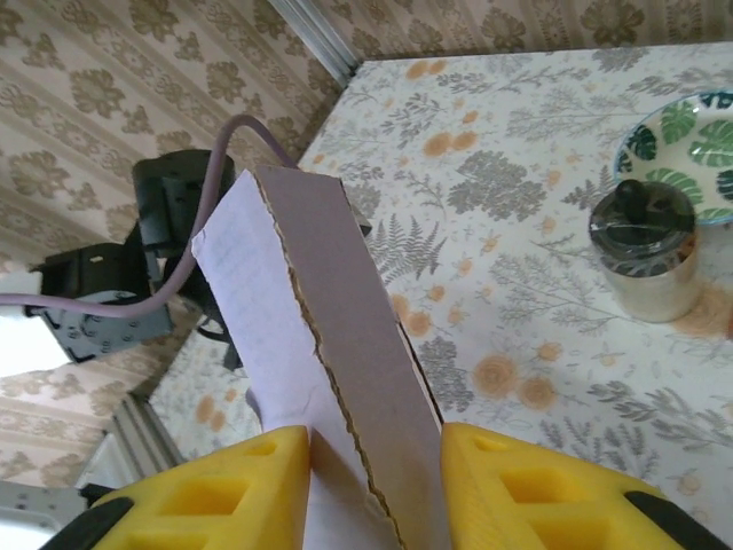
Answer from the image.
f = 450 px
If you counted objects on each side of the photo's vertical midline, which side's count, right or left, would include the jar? Right
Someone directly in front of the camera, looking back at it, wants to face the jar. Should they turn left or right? Left
